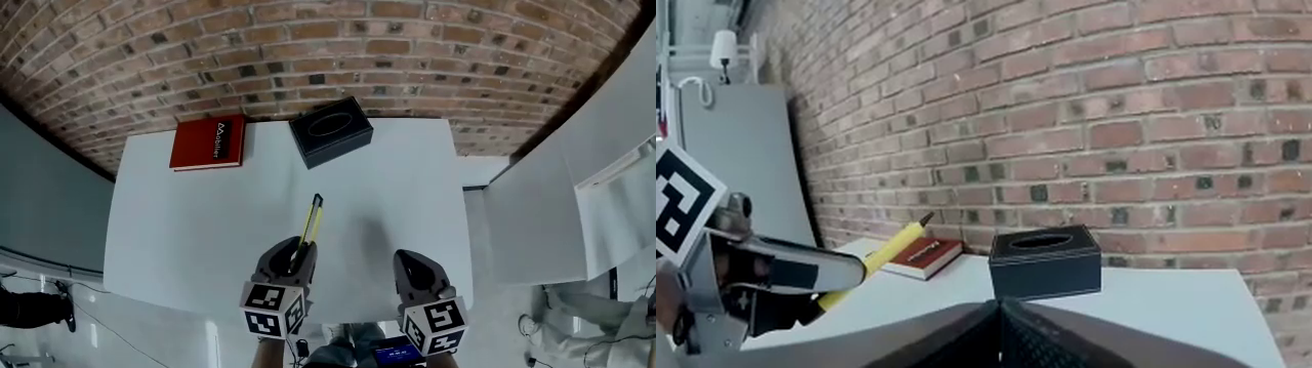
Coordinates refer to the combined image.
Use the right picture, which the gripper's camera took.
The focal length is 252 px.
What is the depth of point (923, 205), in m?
0.737
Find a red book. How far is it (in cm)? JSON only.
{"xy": [921, 258], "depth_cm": 61.2}
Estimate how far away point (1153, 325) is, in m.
0.322
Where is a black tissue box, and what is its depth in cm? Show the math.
Position in the image: (1046, 261)
Edges: (989, 270), (1102, 256)
Apparent size = sqrt((1102 - 989)**2 + (270 - 256)**2) = 114 px
True size ~ 20.1 cm
Depth = focal length * true size / apparent size = 252 * 20.1 / 114 = 44.4 cm
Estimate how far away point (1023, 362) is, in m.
0.086
